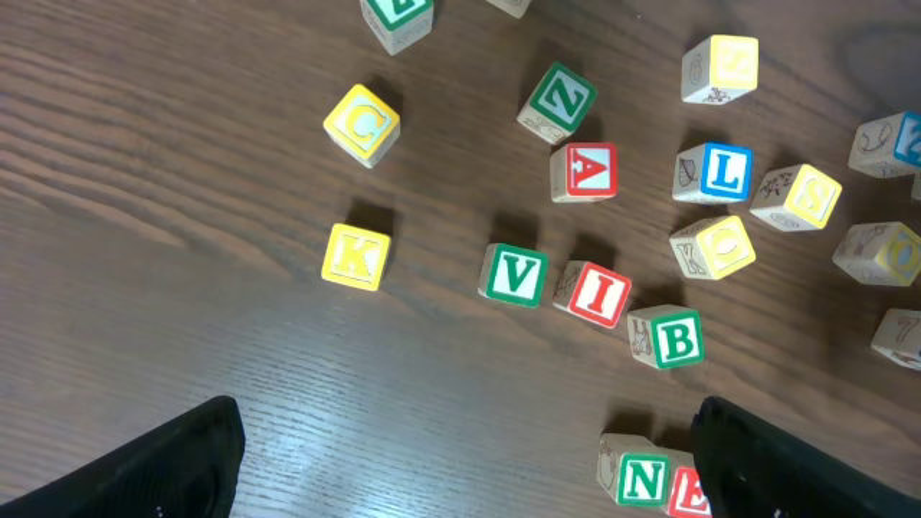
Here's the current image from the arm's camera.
**If the red-faced cube at [593, 289] and the yellow-faced cube at [363, 121] are sorted by x with reverse=False, which ends up last, the yellow-faced cube at [363, 121] or the red-faced cube at [593, 289]?
[A] the red-faced cube
[B] the yellow-faced cube**
[A]

**Reading the image line by line, starting at the top like a page of text, which of the red-faced cube at [593, 289] or the yellow-faced cube at [363, 121] comes earlier?
[A] the red-faced cube
[B] the yellow-faced cube**
[B]

**A cursor meant for the red-faced cube at [593, 289] was placed on the yellow-faced cube at [363, 121] by mistake. Which direction, as seen in this photo, corrects it: left or right?
[A] left
[B] right**
[B]

**If pixel rows were numbered from the bottom of the photo upward, which of the yellow-faced cube at [363, 121] or the red-faced cube at [593, 289] would sit on a higher-numbered row?
[A] the red-faced cube
[B] the yellow-faced cube**
[B]

